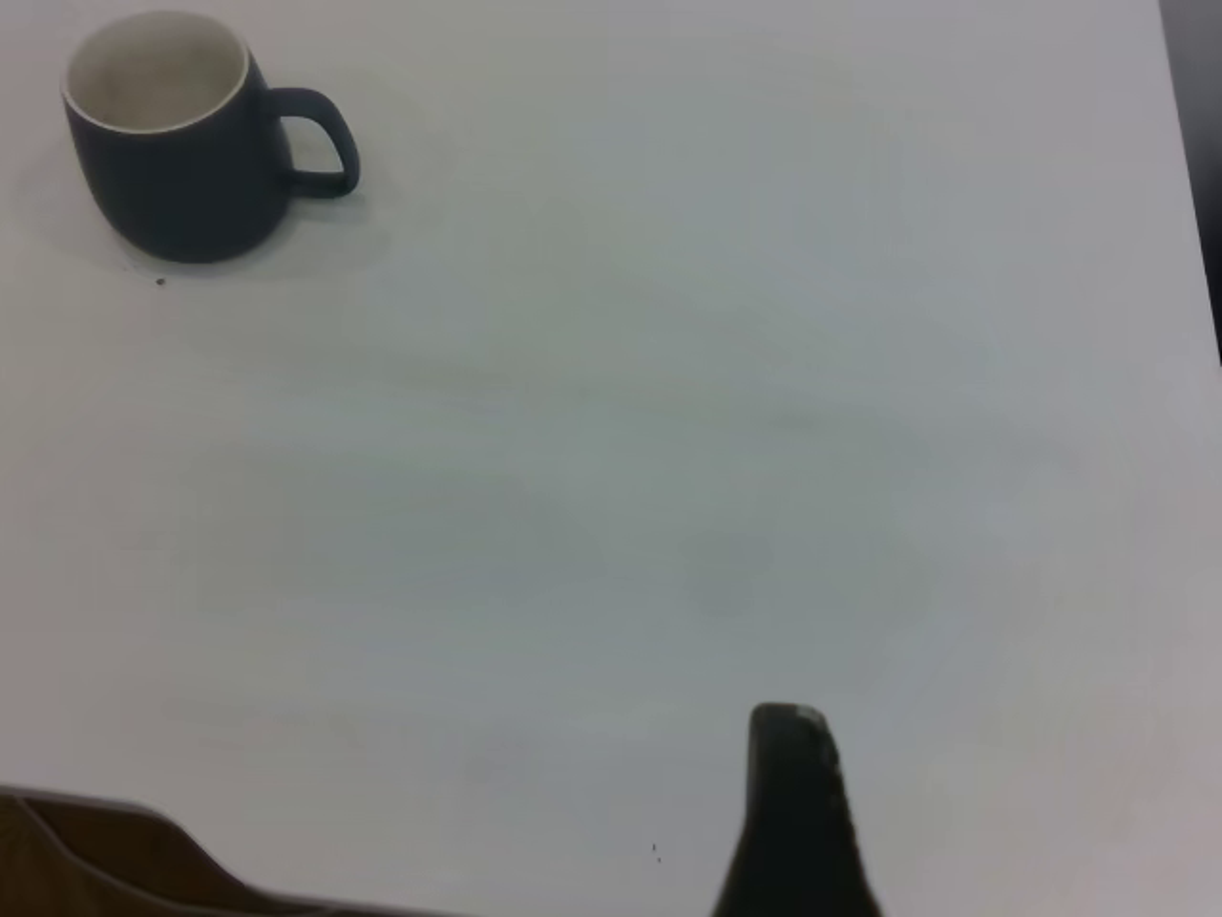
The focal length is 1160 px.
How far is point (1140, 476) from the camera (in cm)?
53.6
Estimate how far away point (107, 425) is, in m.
0.533
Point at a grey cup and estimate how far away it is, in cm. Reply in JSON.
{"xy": [182, 138], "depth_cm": 50.0}
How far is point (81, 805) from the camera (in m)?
0.455
